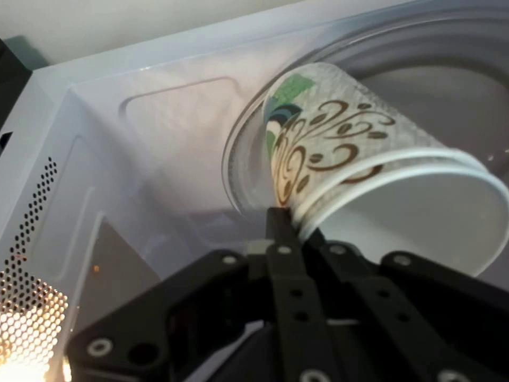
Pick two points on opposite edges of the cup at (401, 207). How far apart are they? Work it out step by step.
True size ≈ 12.4 cm
Edge pixels: (266, 118), (487, 264)
Size in the image = √((487 − 266)² + (264 − 118)²) = 265 px
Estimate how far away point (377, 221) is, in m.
0.197
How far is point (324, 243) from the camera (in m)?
0.133
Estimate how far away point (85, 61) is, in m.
0.290
